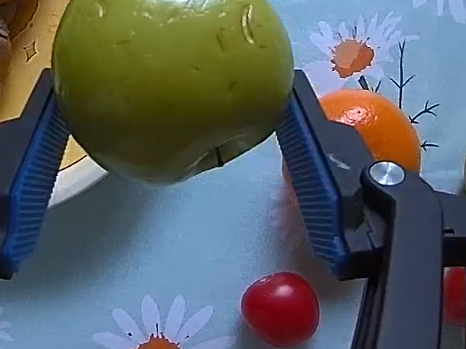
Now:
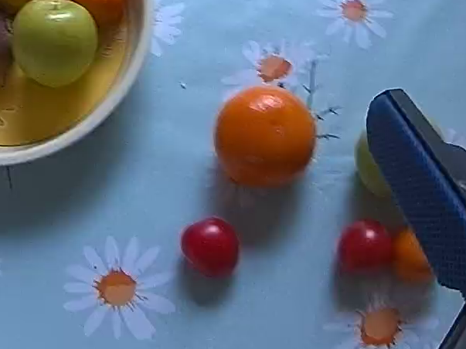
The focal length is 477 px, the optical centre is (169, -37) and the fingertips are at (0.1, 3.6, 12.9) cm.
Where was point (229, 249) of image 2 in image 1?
[305, 311]
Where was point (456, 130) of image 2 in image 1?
out of view
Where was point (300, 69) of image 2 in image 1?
[385, 56]
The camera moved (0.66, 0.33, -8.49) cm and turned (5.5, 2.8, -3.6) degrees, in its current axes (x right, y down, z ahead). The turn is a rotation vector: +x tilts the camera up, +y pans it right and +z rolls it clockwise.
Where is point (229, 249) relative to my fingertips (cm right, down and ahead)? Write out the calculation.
In image 1: (305, 311)
Lens distortion: too large to triangulate
Estimated depth ≈ 21.5 cm
Right of the camera ≈ 3.1 cm
Down from the camera ≈ 14.9 cm
From the fingertips = (right, down, depth) - fingertips = (3.1, 14.9, 21.5) - (0.1, 3.6, 12.9) = (3.0, 11.3, 8.6) cm
Is that point where the fingertips would close? no
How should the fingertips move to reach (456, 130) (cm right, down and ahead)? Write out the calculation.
In image 1: out of view, so can't triangulate
Estimated depth ≈ 25.7 cm
Right of the camera ≈ 18.8 cm
Down from the camera ≈ 11.0 cm
From the fingertips = (right, down, depth) - fingertips = (18.8, 11.0, 25.7) - (0.1, 3.6, 12.9) = (18.7, 7.4, 12.8) cm
Is that point where the fingertips would close? no
